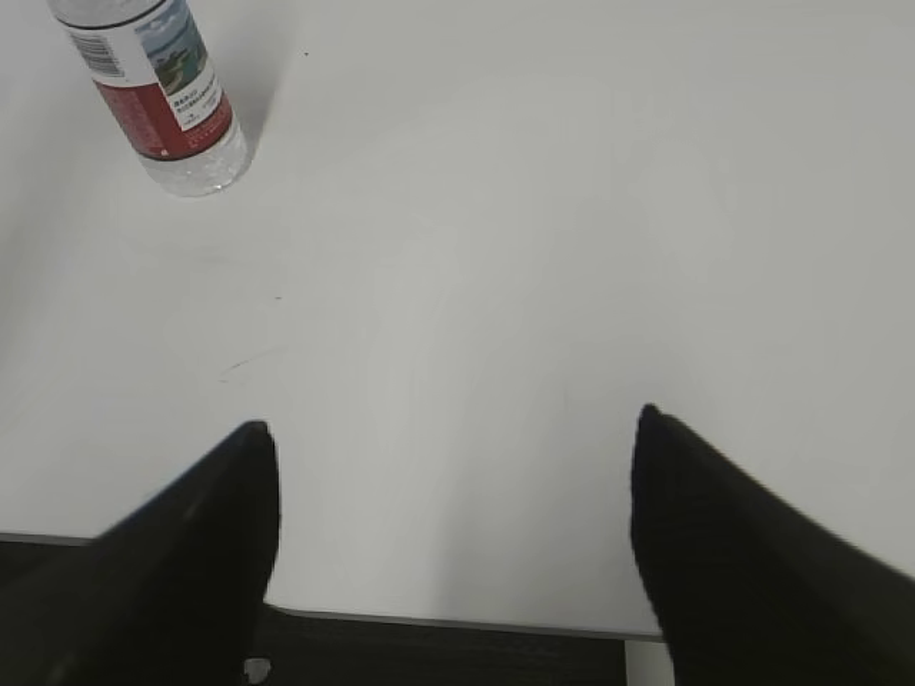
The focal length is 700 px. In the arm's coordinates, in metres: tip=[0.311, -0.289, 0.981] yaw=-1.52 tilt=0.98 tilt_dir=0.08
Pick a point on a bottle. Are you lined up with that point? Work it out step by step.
Bottle: at (140, 49)
Where the gripper would land if it went straight down: (475, 641)
Error right in the picture ≈ -0.160 m
Error up in the picture ≈ 0.266 m
Picture right, in the arm's axes = (cos(yaw), sin(yaw)) = (cos(-1.52), sin(-1.52)) = (0.051, -0.999)
Picture up, in the arm's axes = (-sin(yaw), cos(yaw)) = (0.999, 0.051)
Move = error right × picture right + error up × picture up = -0.160 × (0.051, -0.999) + 0.266 × (0.999, 0.051) = (0.258, 0.173) m
New position = tip + move = (0.311, -0.289) + (0.258, 0.173) = (0.569, -0.116) m
Length of the move = √(0.258² + 0.173²) = 0.311 m
Lined up (within 0.02 m)? 0.311 ≥ 0.02, so no
